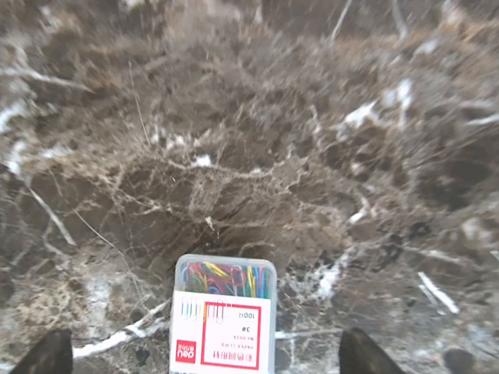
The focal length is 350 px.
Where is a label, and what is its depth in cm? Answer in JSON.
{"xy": [220, 328], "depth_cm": 17.2}
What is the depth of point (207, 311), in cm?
17.3
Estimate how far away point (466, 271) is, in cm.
19.2
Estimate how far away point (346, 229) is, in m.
0.199
